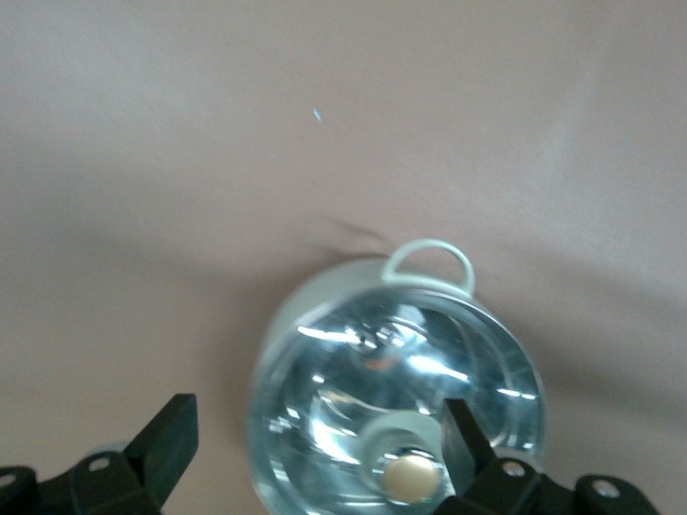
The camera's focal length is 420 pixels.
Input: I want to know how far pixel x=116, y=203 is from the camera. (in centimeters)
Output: It's about 42.6 cm away.
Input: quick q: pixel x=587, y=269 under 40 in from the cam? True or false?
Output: True.
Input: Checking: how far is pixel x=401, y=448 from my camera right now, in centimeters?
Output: 27.6 cm or so.
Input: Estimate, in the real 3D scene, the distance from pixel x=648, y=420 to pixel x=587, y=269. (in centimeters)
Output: roughly 20.6 cm
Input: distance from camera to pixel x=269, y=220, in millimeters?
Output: I'd estimate 436 mm.
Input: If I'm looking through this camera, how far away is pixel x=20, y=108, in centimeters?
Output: 40.9 cm, roughly.
